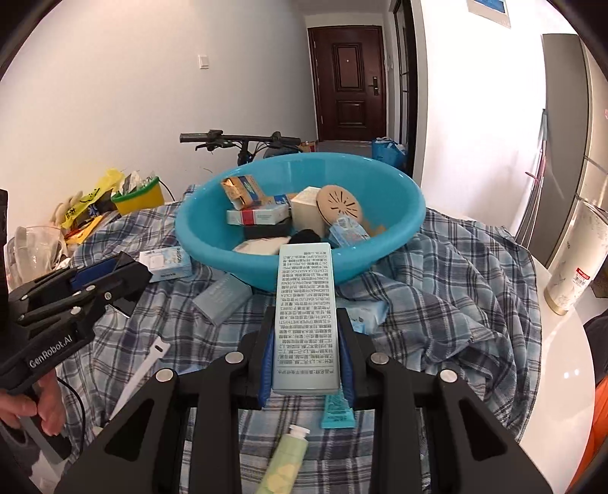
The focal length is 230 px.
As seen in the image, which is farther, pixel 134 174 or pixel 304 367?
pixel 134 174

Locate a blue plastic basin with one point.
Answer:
[395,213]

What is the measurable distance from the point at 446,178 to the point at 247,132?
4.899ft

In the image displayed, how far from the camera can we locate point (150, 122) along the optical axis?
0.756 meters

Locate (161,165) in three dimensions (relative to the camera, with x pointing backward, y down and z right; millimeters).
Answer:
(-891, -415, -660)

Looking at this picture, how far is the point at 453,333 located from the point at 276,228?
0.901 ft

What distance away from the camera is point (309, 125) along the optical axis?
329.1cm

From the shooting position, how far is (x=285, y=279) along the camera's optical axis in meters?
0.118

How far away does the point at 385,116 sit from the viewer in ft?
10.759

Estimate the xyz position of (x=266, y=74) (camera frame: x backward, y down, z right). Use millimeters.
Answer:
(-1688, -1670, -342)

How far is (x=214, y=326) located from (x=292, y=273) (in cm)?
18.7

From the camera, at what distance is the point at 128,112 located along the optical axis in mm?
619

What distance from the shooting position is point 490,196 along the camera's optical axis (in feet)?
4.034

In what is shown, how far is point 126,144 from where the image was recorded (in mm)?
668

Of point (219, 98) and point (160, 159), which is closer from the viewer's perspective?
point (160, 159)

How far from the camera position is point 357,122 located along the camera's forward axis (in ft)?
11.447

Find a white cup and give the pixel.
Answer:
(570, 274)

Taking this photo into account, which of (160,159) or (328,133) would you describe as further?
(328,133)

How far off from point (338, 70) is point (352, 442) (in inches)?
168.64
